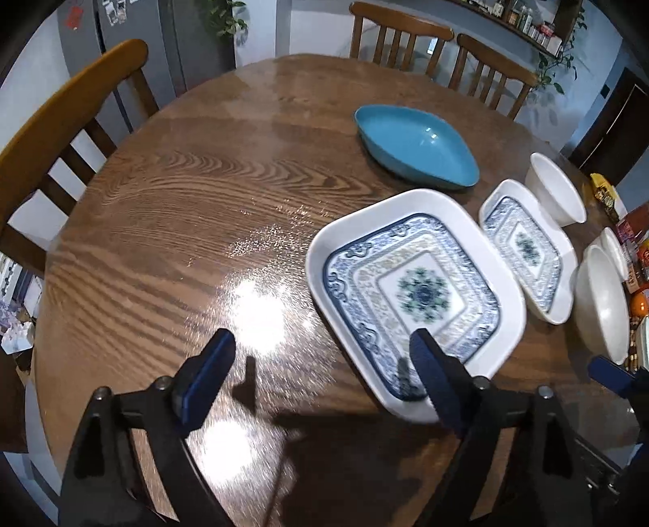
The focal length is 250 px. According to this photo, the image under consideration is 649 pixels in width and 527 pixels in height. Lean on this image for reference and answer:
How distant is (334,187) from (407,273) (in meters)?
0.095

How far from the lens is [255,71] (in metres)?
0.330

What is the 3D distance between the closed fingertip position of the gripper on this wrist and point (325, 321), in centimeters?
2.5

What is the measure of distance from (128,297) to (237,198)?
0.121m

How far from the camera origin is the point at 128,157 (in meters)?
0.213

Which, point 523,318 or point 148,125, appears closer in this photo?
point 523,318

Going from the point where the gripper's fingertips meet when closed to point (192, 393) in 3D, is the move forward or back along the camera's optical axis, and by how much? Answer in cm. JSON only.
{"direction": "back", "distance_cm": 6.4}

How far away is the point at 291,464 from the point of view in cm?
11.2

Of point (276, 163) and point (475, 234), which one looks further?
point (276, 163)

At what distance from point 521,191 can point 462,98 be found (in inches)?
11.87

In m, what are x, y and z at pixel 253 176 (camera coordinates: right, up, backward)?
(-0.065, 0.079, -0.206)

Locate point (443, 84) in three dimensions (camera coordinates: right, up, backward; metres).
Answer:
(0.596, 0.914, -0.908)

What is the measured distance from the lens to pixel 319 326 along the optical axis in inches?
6.03

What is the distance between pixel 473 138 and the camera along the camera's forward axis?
0.292 metres

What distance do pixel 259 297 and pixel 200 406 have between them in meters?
0.093

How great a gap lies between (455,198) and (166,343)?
280mm

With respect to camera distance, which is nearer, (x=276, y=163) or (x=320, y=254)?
(x=320, y=254)

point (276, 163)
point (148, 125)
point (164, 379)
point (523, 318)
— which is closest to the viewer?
point (164, 379)

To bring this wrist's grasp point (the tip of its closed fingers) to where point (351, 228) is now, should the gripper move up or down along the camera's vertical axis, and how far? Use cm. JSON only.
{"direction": "up", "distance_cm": 6.1}

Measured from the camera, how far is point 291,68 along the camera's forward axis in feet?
1.121

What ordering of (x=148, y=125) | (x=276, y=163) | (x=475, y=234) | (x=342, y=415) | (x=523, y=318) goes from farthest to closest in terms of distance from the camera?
(x=148, y=125), (x=276, y=163), (x=475, y=234), (x=523, y=318), (x=342, y=415)

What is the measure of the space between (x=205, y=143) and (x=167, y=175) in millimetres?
57

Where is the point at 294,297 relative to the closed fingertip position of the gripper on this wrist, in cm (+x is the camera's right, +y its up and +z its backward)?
(-2.0, 1.4, -3.0)

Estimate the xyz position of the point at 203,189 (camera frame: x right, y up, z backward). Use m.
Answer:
(-0.109, 0.067, -0.195)

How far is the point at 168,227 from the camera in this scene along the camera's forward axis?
0.574ft

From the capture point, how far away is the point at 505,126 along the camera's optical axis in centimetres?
35.7

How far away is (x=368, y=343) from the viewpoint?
15.1cm
